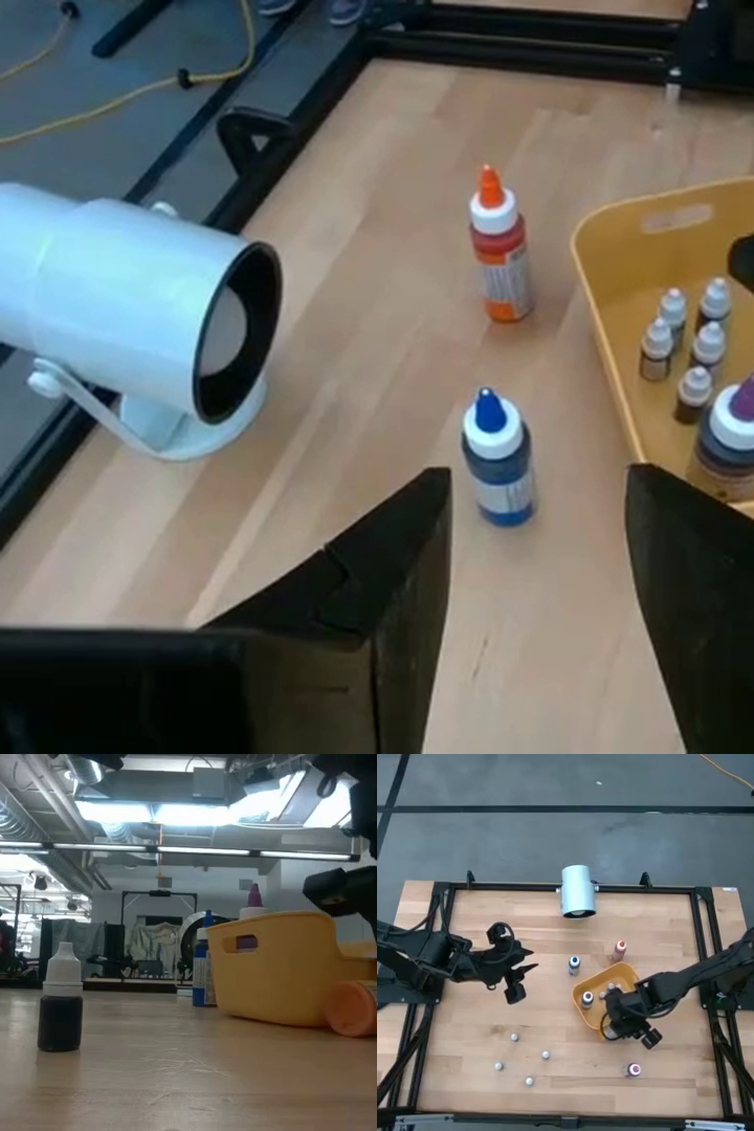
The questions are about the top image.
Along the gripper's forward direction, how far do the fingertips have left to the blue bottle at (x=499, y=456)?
about 7.8 inches
